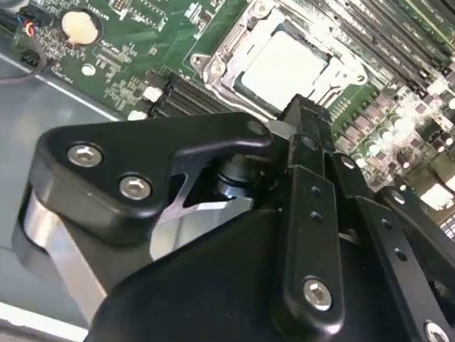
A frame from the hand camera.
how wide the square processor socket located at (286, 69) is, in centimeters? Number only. 4.5
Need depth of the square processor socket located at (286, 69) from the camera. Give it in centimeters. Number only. 23.2
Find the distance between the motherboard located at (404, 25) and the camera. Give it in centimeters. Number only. 23.1
